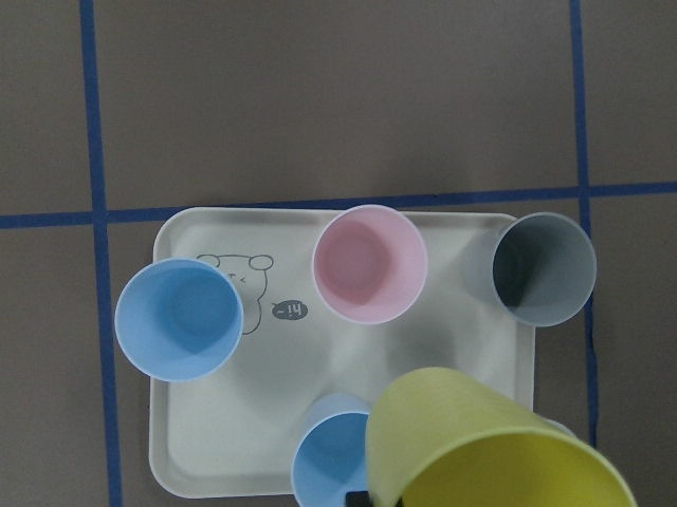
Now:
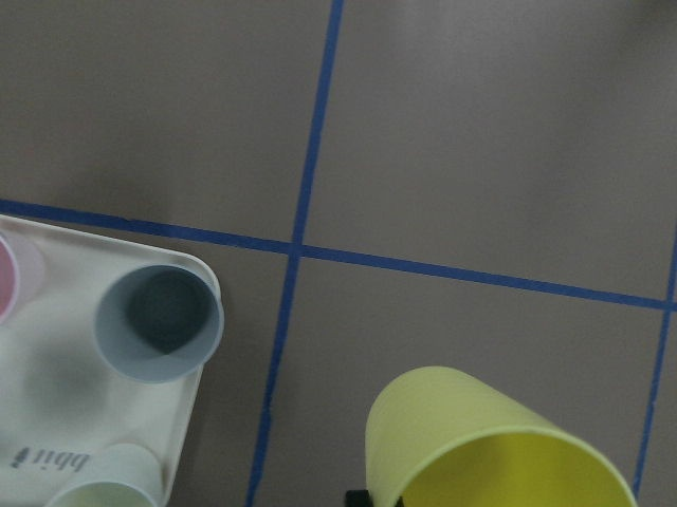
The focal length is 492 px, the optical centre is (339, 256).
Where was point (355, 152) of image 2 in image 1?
[617, 87]
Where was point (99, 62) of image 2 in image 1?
[383, 59]
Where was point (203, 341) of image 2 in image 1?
[557, 284]
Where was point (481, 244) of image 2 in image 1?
out of view
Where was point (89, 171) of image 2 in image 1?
[395, 158]
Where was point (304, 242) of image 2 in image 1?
[590, 183]
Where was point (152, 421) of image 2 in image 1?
[499, 376]
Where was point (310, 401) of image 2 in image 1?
[627, 335]
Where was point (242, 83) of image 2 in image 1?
[505, 47]
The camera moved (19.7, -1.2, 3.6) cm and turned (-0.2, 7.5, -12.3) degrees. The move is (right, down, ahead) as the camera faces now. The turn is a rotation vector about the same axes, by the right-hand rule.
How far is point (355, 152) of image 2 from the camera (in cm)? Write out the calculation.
Match in image 1: (617, 87)
Lens distortion: small
Corrected for the turn = (617, 87) rotated by (0.2, -7.5, 12.3) degrees = (565, 149)
Parallax in x = 565 - 355 = 210 px
Pixels from centre = 565 - 339 = 226 px
Depth = (focal length · move right - pixels from centre · move ahead) / parallax = (492 · 19.7 - 226 · 3.6) / 210 = (9692.4 - 813.6) / 210 = 8878.8 / 210 = 42.3 cm
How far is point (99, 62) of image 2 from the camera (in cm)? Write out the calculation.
Match in image 1: (383, 59)
Lens distortion: small
Corrected for the turn = (383, 59) rotated by (0.2, -7.5, 12.3) degrees = (360, 66)
Parallax in x = 360 - 99 = 261 px
Pixels from centre = 360 - 339 = 21 px
Depth = (focal length · move right - pixels from centre · move ahead) / parallax = (492 · 19.7 - 21 · 3.6) / 261 = (9692.4 - 75.6) / 261 = 9616.8 / 261 = 36.8 cm
